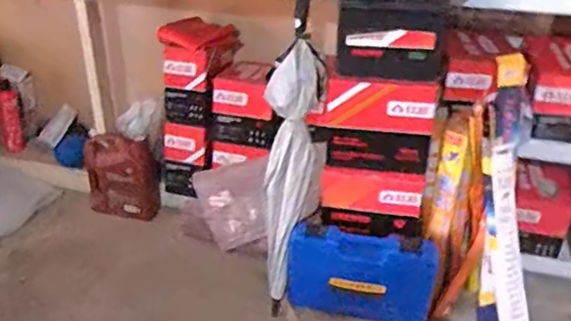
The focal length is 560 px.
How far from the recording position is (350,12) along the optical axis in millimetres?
1277

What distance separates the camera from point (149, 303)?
1.765 meters

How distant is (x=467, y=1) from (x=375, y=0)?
0.219 m

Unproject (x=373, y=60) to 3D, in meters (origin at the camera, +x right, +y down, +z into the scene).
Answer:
(0.211, -0.242, 1.336)

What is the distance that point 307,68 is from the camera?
1.403 meters

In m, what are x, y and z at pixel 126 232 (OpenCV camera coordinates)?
(-0.547, 0.246, 1.914)

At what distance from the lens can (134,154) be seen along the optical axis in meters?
1.944

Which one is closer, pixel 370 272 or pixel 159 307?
pixel 370 272

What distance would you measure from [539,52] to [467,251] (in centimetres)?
62.8

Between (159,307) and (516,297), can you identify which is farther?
(159,307)

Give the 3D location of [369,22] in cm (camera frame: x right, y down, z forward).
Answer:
(19.5, -32.3, 128.4)

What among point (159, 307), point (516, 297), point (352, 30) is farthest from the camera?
point (159, 307)

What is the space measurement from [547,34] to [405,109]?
2.027ft

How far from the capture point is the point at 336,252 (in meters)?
1.568

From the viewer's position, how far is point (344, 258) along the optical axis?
1566mm

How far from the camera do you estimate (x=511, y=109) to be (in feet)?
4.541

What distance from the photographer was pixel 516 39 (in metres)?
1.630

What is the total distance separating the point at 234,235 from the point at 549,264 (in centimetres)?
94.4

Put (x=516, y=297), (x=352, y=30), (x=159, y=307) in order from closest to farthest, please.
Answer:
(x=352, y=30)
(x=516, y=297)
(x=159, y=307)

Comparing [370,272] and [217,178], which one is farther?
[217,178]

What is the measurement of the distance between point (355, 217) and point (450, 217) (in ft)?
0.800

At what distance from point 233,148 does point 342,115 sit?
20.99 inches

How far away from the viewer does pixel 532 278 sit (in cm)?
173.5
